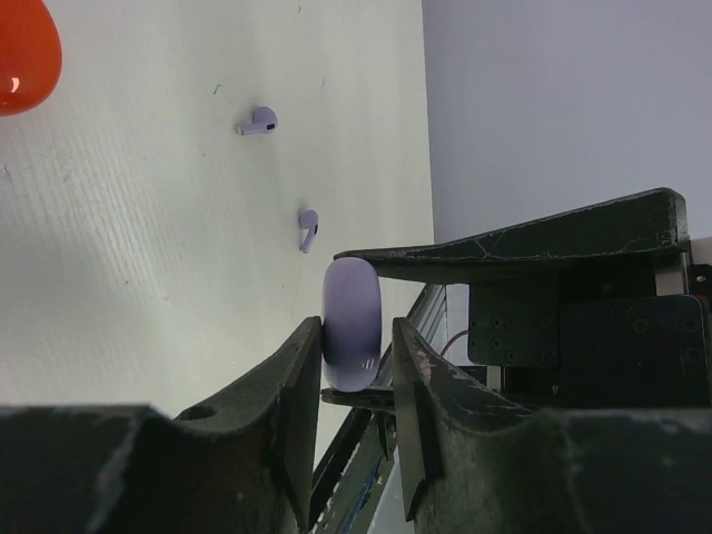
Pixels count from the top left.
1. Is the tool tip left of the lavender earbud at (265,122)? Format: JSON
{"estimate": false}
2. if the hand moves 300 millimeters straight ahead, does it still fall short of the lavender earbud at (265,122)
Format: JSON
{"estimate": false}
